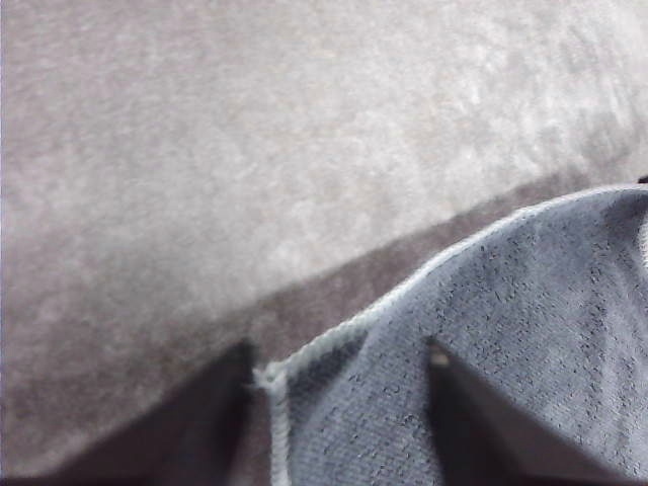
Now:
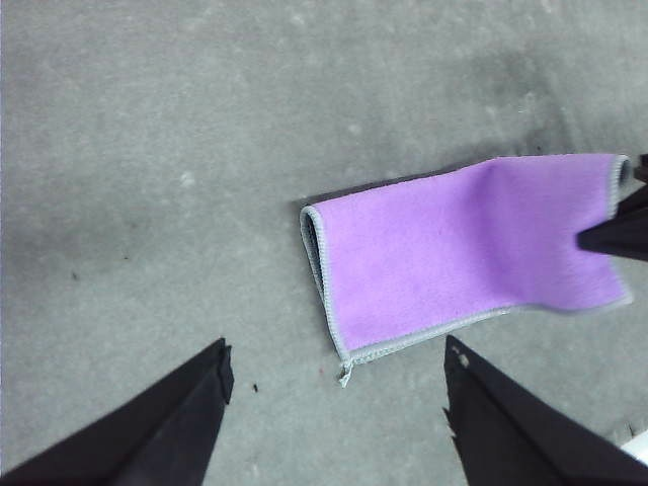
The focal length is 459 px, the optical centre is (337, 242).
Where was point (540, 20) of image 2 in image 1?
[615, 137]
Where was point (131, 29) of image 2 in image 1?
out of view
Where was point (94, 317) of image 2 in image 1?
out of view
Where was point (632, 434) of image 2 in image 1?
out of view
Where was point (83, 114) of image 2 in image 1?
out of view
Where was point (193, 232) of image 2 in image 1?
out of view
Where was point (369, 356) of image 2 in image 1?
out of view
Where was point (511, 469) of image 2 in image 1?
on the gripper
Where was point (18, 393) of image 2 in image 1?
out of view
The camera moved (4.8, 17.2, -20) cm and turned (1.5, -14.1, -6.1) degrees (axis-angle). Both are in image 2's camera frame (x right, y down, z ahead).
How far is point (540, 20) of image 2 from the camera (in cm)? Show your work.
Same point in image 1: (615, 137)
Lens distortion: small
Without the rotation = (615, 137) rotated by (-1.5, 14.1, 6.1) degrees = (811, 171)
Disparity in x = 811 - 540 = 271 px
Pixels from centre = 811 - 337 = 474 px
Depth = (focal length * move right - pixels from centre * move ahead) / disparity = (459 * 4.8 - 474 * (-20)) / 271 = (2203.2 - (-9480)) / 271 = 11683.2 / 271 = 43.1 cm
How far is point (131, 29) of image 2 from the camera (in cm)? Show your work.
Same point in image 1: out of view, so can't triangulate
Depth ≈ 30.1 cm
